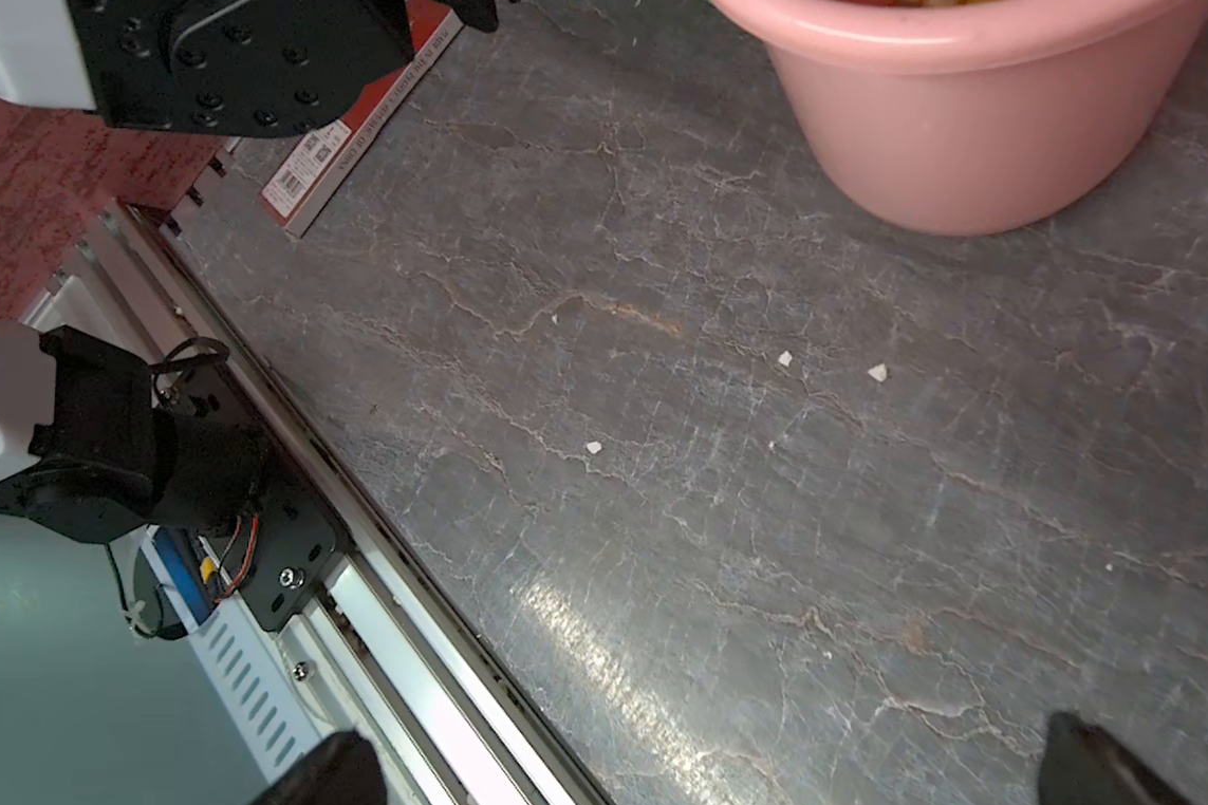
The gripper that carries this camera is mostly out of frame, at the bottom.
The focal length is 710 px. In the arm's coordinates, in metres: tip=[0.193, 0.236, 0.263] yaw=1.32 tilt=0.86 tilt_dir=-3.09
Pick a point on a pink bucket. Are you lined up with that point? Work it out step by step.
Pink bucket: at (965, 113)
Spot straight below the gripper: (888, 682)
Offset right in the picture ≈ 0.051 m
Offset up in the picture ≈ 0.170 m
Picture right, in the arm's axes = (cos(yaw), sin(yaw)) = (cos(1.32), sin(1.32)) = (0.248, 0.969)
Picture up, in the arm's axes = (-sin(yaw), cos(yaw)) = (-0.969, 0.248)
Move = offset right * picture right + offset up * picture up = 0.051 * (0.248, 0.969) + 0.170 * (-0.969, 0.248) = (-0.152, 0.092) m
Target = tip + move = (0.193, 0.236) + (-0.152, 0.092) = (0.041, 0.328) m
Length of the move = sqrt((-0.152)^2 + 0.092^2) = 0.178 m
Lined up (within 0.02 m)? 0.178 >= 0.02, so no
